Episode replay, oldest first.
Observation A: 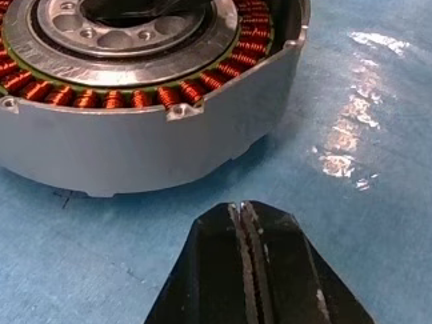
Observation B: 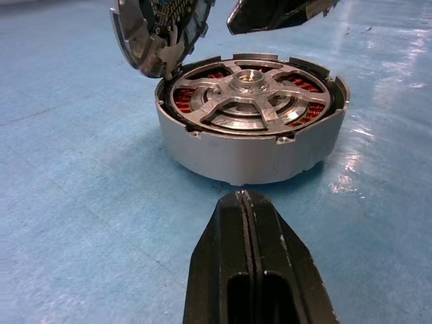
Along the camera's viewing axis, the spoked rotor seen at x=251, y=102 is 13.0 cm out.
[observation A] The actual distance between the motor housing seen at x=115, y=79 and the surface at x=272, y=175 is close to 5.1 cm.
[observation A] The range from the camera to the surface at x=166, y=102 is 11.7 cm.
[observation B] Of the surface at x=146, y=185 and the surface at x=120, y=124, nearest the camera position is the surface at x=146, y=185.
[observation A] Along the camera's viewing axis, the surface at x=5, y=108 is 10.6 cm out.
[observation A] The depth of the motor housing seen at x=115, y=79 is 11.9 cm.
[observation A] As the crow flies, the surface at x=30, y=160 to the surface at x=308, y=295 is 7.3 cm.
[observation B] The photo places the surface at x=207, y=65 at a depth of 16.2 cm.
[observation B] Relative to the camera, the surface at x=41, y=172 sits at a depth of 14.3 cm.
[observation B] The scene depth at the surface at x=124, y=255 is 10.8 cm.
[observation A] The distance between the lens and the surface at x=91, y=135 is 10.7 cm.
